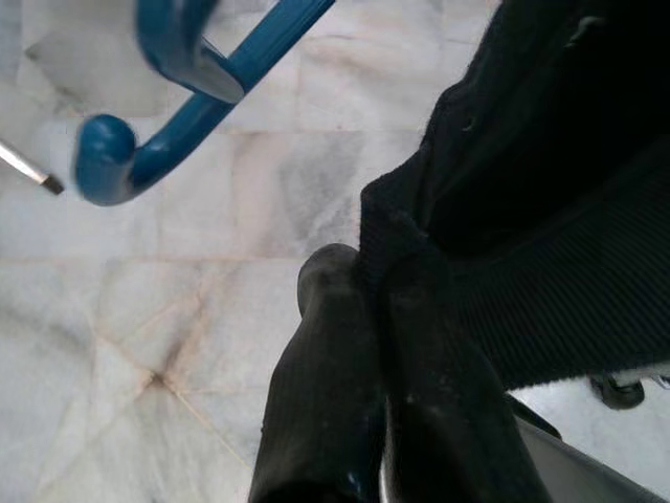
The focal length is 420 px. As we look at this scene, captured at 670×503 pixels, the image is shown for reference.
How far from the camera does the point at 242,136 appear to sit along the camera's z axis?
0.80 metres

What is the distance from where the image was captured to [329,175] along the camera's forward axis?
78.5 centimetres

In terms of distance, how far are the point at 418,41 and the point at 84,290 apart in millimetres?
798

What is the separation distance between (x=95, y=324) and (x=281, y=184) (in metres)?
0.42

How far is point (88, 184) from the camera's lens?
8.0 centimetres

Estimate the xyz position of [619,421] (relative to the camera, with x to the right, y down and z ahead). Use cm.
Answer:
(45.7, 26.8, 67.5)

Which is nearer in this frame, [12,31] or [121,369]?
[121,369]

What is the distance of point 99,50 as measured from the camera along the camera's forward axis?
33.65 inches

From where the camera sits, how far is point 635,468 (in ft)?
2.17

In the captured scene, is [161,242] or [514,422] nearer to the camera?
[514,422]

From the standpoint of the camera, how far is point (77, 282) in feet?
2.53

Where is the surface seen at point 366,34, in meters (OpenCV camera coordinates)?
(0.061, -0.445, 0.838)

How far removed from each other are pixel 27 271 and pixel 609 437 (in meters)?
1.06

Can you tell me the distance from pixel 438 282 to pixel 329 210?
709 millimetres

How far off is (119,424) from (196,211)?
0.40 metres

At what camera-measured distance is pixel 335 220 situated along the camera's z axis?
0.77 metres

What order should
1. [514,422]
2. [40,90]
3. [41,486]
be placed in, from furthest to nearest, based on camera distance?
[40,90], [41,486], [514,422]

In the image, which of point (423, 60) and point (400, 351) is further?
point (423, 60)

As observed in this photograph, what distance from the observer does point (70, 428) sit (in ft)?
2.39

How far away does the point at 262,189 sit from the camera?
784 mm

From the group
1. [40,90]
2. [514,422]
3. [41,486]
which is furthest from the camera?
[40,90]

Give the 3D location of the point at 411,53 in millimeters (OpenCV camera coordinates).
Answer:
(149, -399, 825)

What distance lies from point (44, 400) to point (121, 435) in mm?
159
